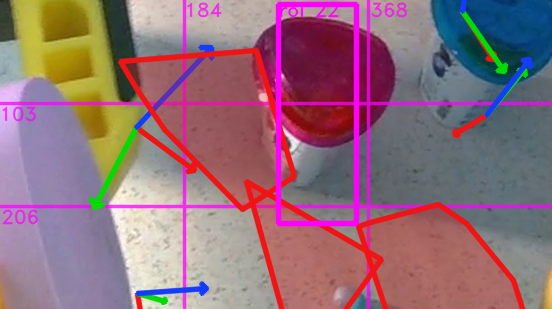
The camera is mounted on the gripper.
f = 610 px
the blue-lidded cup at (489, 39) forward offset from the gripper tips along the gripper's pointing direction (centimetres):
33.8
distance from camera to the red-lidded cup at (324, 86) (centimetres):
39.3
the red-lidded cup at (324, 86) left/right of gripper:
right
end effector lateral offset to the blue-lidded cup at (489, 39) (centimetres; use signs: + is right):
+16.0
